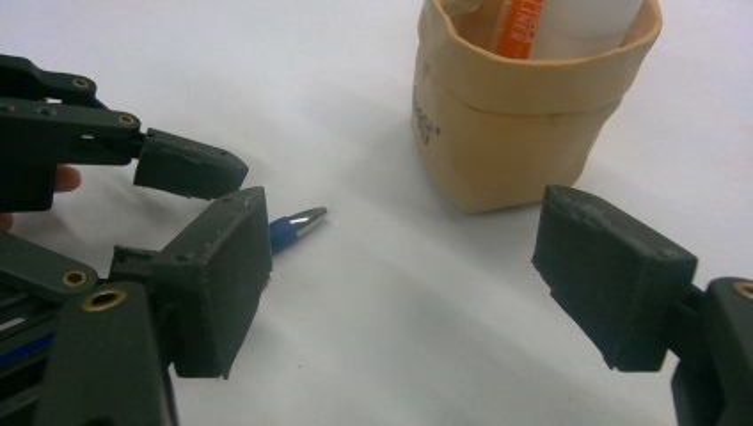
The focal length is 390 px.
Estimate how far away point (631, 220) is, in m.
0.079
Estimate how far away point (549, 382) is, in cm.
12.8
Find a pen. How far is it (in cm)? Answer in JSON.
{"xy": [288, 228], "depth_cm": 15.7}
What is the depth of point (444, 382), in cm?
12.9
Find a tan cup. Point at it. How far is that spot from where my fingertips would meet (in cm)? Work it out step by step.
Where the fingertips would meet: pixel (406, 235), depth ≈ 11.2 cm
Tan cup: pixel (510, 116), depth ≈ 11.6 cm
Forward = object depth - fingertip depth = 11.6 - 11.2 = 0.4 cm
Right of the fingertips ≈ 3.2 cm
Down from the fingertips ≈ -3.6 cm
Distance = √(forward² + right² + down²) = √(0.4² + 3.2² + (-3.6)²) = 4.8 cm
